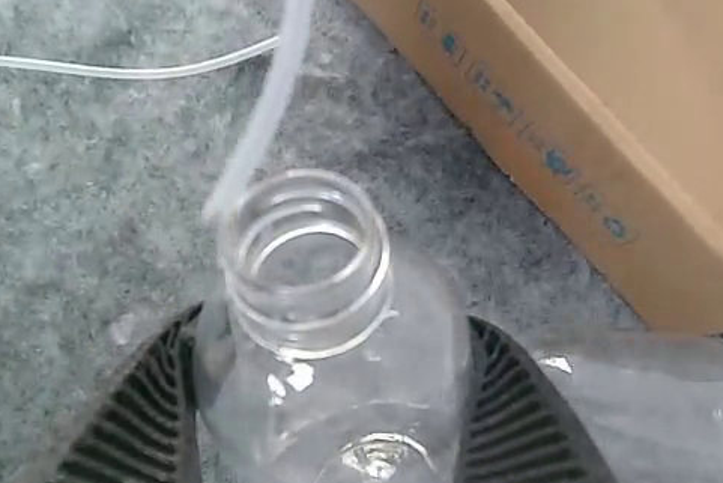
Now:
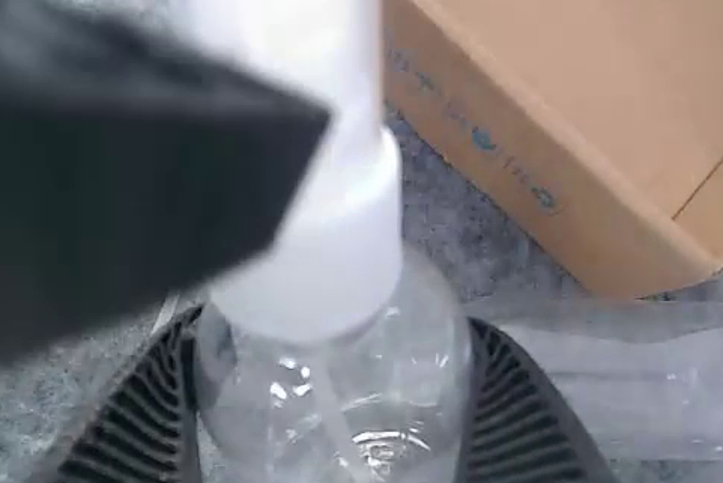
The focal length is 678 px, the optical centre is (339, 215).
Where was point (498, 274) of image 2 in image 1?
[556, 299]
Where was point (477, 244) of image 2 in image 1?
[537, 267]
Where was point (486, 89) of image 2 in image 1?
[570, 114]
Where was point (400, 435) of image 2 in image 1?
moved
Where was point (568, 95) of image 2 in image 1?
[637, 124]
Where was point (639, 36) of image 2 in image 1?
[711, 71]
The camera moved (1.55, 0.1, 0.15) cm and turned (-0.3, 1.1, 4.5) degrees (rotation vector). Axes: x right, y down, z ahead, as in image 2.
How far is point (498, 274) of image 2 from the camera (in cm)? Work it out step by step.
Same point in image 1: (556, 299)
Lens distortion: small
With the camera's turn undone = (556, 299) rotated by (0.3, -1.1, -4.5) degrees = (547, 278)
Disparity in x = 547 − 498 = 49 px
Pixels from centre = 547 − 339 = 208 px
Depth = (focal length × move right − pixels from centre × move ahead) / disparity = (678 × 1.55 − 208 × 0.15) / 49 = (1050.9 − 31.2) / 49 = 1019.7 / 49 = 20.8 cm
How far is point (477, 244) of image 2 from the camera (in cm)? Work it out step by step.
Same point in image 1: (537, 267)
Lens distortion: small
With the camera's turn undone = (537, 267) rotated by (0.3, -1.1, -4.5) degrees = (526, 248)
Disparity in x = 526 − 477 = 49 px
Pixels from centre = 526 − 339 = 187 px
Depth = (focal length × move right − pixels from centre × move ahead) / disparity = (678 × 1.55 − 187 × 0.15) / 49 = (1050.9 − 28.05) / 49 = 1022.85 / 49 = 20.9 cm
